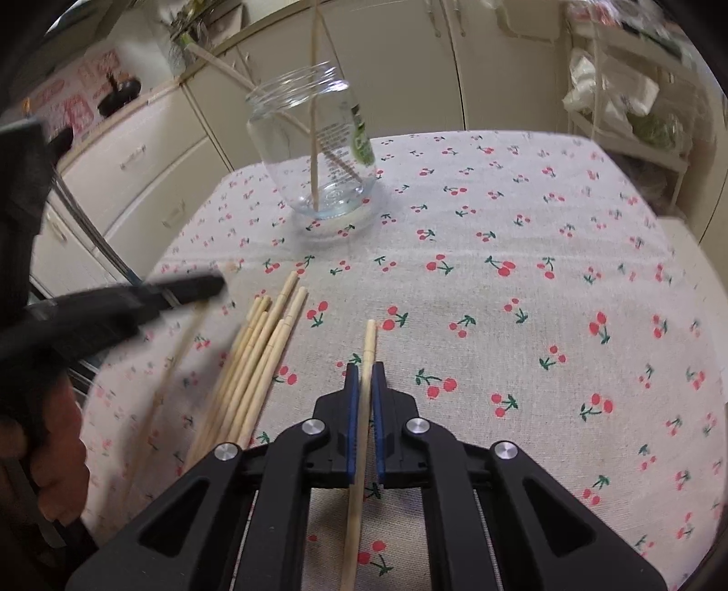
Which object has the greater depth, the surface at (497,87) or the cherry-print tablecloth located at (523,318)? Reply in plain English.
I think the surface at (497,87).
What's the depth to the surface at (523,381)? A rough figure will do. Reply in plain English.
Depth: 109 mm.
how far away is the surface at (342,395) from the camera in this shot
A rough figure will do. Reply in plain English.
Maybe 96 mm.
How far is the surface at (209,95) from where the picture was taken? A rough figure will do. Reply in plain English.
Around 833 mm.
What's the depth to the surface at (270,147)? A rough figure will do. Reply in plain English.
Around 169 mm.
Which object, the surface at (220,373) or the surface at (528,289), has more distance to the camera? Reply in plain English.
The surface at (220,373) is more distant.
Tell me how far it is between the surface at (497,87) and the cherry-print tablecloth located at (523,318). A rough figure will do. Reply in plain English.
That's roughly 856 mm.
